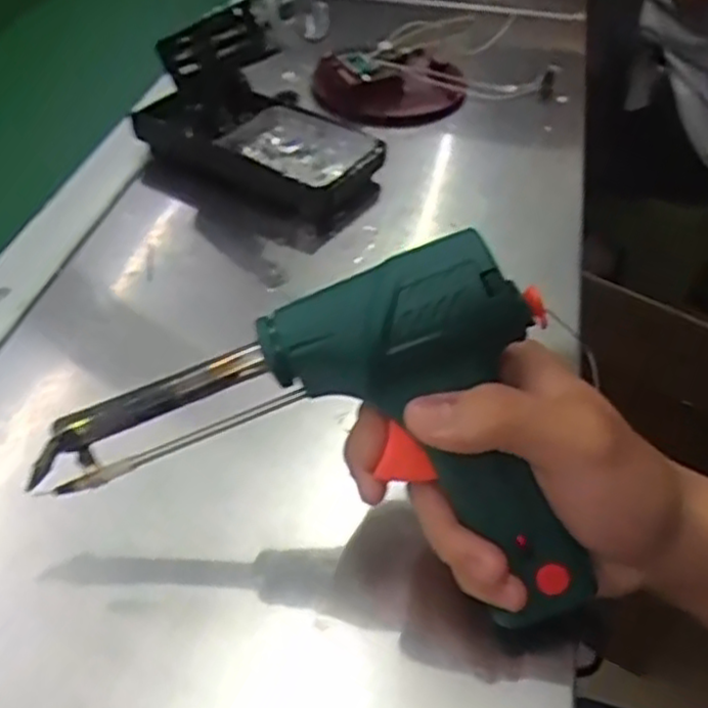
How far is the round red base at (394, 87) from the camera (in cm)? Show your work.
Edge pixels: (312, 93), (464, 94)
Actual span ≈ 11.8 cm
Apparent span = √((464 - 312)² + (94 - 93)²) = 152 px
Focal length ≈ 750 px
Distance from the camera = focal length · actual span / apparent span = 750 · 11.8 / 152 = 58.2 cm
